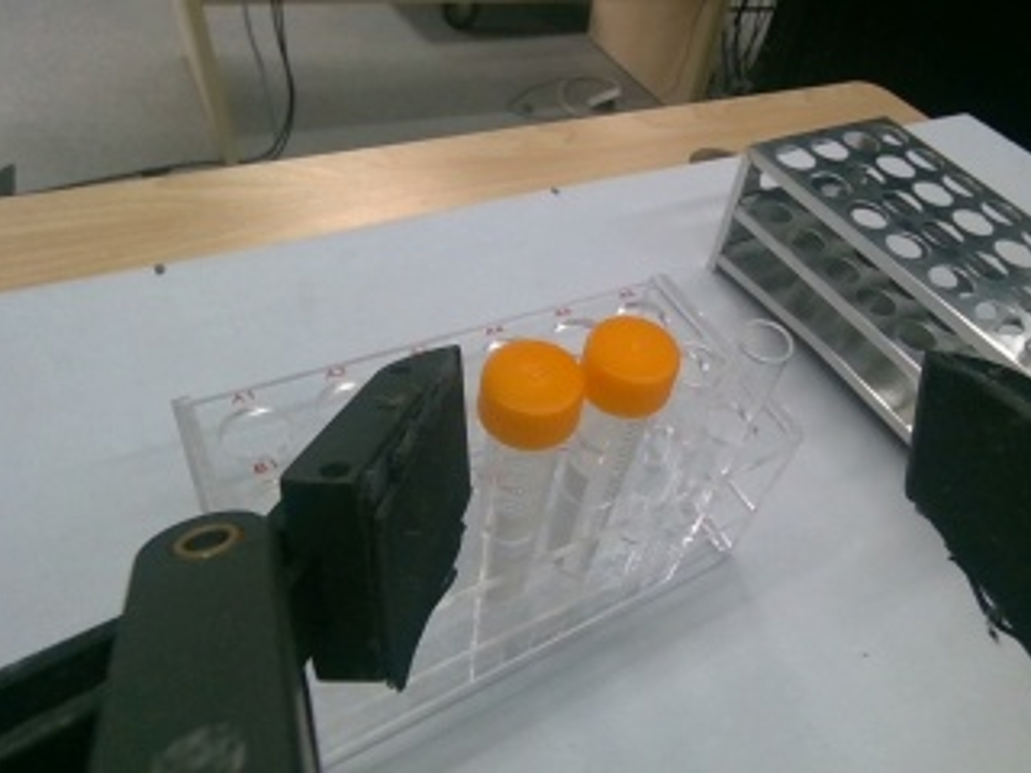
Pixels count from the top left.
Set the gripper width for the orange cap at (529, 394): how wide is it?
1.9 centimetres
Camera distance of the orange cap at (529, 394)?
13.6 centimetres
